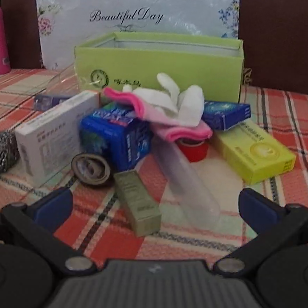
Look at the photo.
The tape roll seen at 92,171 is approximately 31 millimeters in width.
Of the olive box seen at 137,201 and the yellow carton seen at 254,150, the one farther from the camera is the yellow carton.
From the lens, the tape roll seen at 92,171 is about 249 millimeters away.
